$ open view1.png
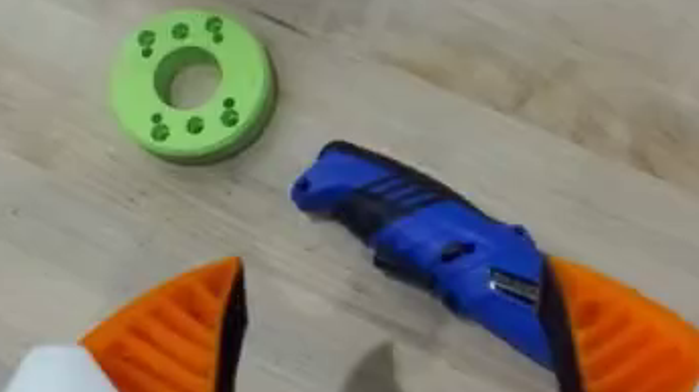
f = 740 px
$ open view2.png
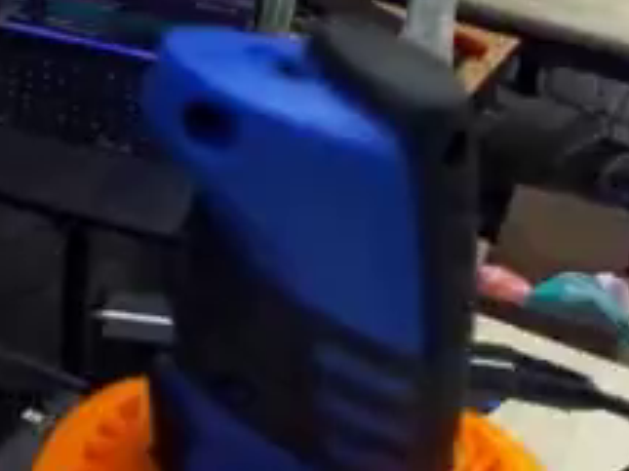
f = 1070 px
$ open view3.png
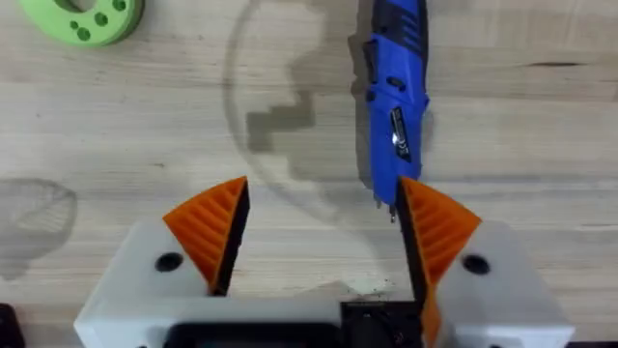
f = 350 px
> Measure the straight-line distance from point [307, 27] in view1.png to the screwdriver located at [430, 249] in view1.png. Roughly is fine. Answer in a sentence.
The distance is about 0.16 metres.
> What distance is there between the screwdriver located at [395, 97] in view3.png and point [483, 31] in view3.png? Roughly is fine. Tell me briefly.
Somewhere around 0.11 metres.
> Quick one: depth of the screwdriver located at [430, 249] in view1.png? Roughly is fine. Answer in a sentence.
It's 0.36 metres away.
